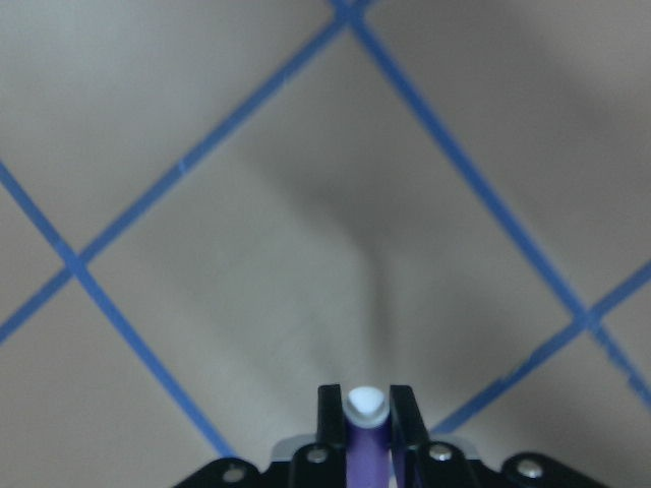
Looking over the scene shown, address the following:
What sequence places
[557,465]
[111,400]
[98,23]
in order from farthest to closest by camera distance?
[111,400], [98,23], [557,465]

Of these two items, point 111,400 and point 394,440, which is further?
point 111,400

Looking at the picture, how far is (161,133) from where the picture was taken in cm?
31.3

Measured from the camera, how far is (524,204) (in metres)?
0.299

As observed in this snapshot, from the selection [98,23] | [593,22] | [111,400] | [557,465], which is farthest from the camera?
[111,400]

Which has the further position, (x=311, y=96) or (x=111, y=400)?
(x=111, y=400)

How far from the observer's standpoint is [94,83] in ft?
1.030

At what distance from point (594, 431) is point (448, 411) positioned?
9.4 cm

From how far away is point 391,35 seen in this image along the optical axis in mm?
300

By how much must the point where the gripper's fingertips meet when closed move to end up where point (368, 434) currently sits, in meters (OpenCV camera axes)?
(-0.001, -0.005, -0.028)

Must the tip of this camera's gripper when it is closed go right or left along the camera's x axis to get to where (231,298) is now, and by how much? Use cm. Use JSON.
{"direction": "left", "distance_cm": 7.8}

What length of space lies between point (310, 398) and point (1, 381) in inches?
8.80

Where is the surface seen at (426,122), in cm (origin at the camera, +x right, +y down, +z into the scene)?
(6.3, -7.9, 30.1)

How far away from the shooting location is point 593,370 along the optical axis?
0.301 metres

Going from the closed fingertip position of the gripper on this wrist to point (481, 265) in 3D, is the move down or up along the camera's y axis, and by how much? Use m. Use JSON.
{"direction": "up", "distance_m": 0.045}

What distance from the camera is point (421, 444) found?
118 millimetres

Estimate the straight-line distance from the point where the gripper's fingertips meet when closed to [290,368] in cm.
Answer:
16.5

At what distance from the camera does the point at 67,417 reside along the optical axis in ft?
1.098

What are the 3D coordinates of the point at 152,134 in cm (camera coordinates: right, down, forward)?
(-11.7, -7.4, 31.4)

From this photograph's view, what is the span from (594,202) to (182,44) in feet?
0.926

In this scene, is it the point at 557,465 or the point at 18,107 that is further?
the point at 18,107

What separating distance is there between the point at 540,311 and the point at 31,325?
1.140ft

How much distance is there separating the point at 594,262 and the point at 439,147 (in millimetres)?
121

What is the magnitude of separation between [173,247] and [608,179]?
11.21 inches

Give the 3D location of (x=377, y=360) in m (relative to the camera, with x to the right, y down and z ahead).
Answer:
(0.033, 0.076, 0.313)

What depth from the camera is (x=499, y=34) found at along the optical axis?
295mm

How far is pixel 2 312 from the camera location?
0.334 meters
